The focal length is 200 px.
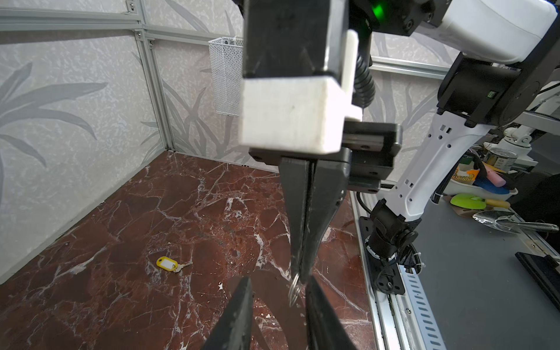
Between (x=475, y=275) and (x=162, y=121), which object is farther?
(x=162, y=121)

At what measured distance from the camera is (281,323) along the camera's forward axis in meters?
0.37

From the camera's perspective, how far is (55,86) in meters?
0.44

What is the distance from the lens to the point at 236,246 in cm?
48.4

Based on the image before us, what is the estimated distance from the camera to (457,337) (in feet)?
1.28

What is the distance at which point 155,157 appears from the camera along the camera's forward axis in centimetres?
72.2

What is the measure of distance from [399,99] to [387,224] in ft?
1.31

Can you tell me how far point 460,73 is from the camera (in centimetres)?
29.2

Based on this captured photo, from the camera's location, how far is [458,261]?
521 mm

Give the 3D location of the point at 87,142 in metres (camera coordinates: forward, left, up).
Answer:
(0.520, 0.513, 0.080)

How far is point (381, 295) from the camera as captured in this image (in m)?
0.43

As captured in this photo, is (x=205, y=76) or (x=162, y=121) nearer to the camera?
(x=205, y=76)

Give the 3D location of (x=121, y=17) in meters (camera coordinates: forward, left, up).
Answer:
(0.526, 0.426, 0.396)

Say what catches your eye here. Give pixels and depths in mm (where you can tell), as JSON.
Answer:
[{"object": "ring", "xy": [295, 288]}, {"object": "small silver key", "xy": [181, 266], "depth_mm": 432}]

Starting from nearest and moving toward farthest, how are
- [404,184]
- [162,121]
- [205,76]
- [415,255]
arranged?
1. [404,184]
2. [415,255]
3. [205,76]
4. [162,121]

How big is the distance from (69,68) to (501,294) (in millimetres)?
1126

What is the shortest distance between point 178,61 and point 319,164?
2.370ft

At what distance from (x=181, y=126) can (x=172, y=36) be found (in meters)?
0.29
